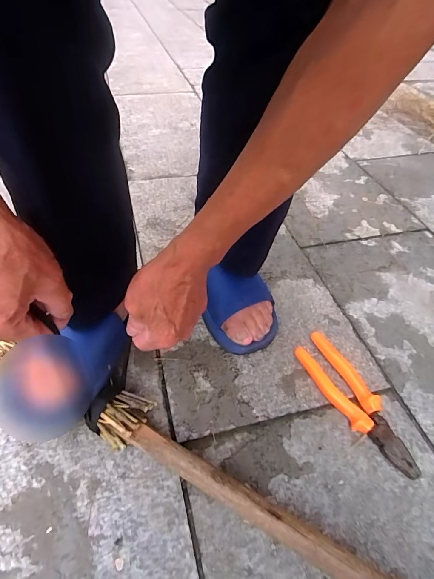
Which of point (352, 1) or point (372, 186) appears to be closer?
point (352, 1)

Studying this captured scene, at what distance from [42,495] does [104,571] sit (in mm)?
99

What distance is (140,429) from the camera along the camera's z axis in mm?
368

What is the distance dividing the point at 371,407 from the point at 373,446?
46mm

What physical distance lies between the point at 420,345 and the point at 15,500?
22.05 inches

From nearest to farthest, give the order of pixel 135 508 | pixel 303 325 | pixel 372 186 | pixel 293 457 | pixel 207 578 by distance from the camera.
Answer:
pixel 207 578 → pixel 135 508 → pixel 293 457 → pixel 303 325 → pixel 372 186

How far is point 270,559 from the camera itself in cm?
33.2

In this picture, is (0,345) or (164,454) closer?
(164,454)

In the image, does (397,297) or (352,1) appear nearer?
(352,1)

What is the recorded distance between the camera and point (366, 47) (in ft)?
0.587

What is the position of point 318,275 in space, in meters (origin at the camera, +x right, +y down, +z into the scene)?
(0.182, -0.025, 0.599)

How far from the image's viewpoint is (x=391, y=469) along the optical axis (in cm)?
39.4

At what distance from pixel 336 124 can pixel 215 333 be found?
13.13 inches

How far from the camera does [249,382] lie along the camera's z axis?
456 mm

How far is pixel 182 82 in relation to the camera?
1.282 m

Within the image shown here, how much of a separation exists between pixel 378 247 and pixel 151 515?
1.940 feet

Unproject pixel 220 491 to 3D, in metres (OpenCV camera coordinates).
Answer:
(0.004, 0.197, 0.328)

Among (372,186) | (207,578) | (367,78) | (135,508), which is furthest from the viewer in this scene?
(372,186)

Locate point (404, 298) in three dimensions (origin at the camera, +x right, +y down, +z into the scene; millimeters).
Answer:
(320, 16, 572)

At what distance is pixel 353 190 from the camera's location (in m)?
0.801

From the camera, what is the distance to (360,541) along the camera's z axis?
34.6 cm

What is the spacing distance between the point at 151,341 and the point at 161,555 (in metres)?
0.211

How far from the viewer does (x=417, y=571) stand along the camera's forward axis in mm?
331
